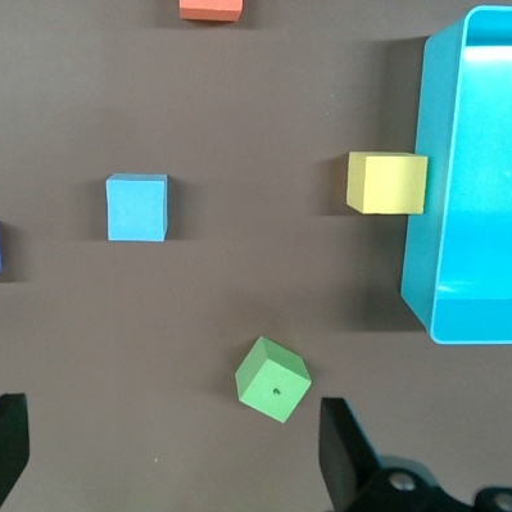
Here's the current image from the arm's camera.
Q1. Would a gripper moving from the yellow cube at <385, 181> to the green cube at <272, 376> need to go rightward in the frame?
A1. No

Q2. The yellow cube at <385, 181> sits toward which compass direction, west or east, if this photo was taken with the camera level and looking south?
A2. West

